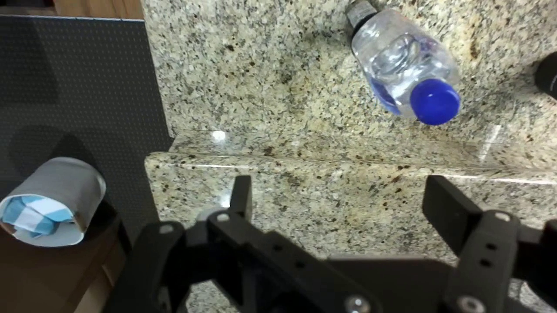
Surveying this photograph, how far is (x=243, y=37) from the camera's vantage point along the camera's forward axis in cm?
49.8

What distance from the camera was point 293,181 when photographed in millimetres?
514

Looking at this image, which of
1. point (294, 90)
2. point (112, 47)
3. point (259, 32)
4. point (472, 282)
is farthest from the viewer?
point (112, 47)

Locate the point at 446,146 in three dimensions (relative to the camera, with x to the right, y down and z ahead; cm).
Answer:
(30.0, -2.0, 57.8)

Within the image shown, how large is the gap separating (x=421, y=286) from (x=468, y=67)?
53.0 centimetres

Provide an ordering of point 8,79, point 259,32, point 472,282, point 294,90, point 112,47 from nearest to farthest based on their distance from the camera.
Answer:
point 472,282
point 259,32
point 294,90
point 112,47
point 8,79

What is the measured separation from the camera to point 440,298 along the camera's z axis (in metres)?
0.081

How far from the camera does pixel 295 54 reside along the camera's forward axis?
0.510 metres

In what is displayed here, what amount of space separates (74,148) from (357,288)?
198.8cm

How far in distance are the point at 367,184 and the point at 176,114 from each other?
35.8 centimetres

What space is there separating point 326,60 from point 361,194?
8.90 inches

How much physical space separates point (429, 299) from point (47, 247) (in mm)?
2179

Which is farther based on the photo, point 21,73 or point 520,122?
point 21,73

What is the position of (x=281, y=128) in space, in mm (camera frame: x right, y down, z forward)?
(2, -53, 592)

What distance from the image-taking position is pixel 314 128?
1.932ft

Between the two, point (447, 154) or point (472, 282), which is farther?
point (447, 154)

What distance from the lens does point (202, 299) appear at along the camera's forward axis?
73.1cm

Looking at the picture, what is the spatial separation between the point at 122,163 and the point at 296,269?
1.889 metres

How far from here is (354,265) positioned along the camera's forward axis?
95 millimetres

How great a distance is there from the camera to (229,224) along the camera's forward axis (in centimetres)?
11.1

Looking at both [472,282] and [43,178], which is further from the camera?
[43,178]

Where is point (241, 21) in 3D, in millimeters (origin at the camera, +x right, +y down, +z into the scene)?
(-59, -206, 485)

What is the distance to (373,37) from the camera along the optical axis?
0.981 ft
